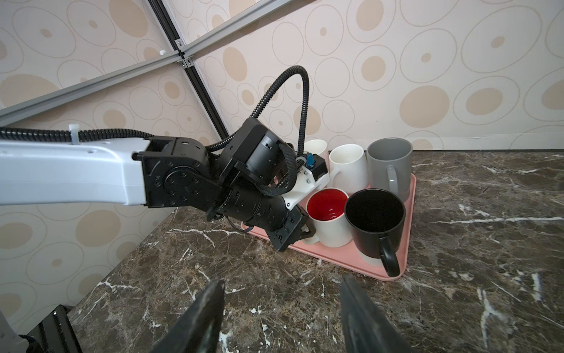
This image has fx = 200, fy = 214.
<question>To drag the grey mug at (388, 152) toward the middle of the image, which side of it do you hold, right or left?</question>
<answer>left</answer>
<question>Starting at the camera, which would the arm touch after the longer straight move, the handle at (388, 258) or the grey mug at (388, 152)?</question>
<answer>the grey mug</answer>
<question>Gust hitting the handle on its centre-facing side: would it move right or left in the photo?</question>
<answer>right</answer>
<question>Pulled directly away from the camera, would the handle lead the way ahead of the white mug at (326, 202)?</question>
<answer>no</answer>
